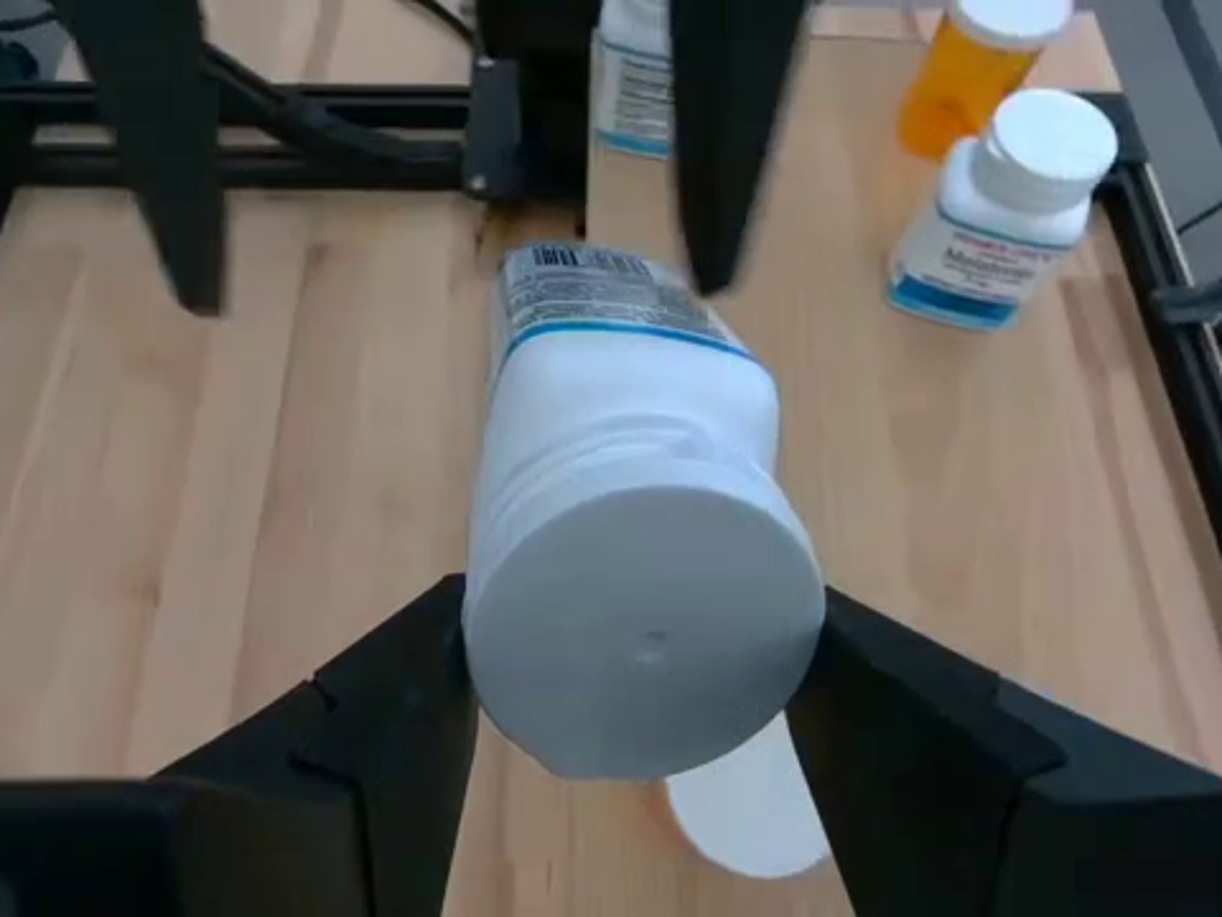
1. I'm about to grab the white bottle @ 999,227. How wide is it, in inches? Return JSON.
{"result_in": 2}
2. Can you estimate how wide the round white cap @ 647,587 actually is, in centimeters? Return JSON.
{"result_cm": 4}
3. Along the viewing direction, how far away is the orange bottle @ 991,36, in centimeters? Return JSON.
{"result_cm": 31}
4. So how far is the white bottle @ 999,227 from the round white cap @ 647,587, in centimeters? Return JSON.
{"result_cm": 26}
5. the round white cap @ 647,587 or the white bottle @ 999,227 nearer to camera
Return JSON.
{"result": "round white cap"}
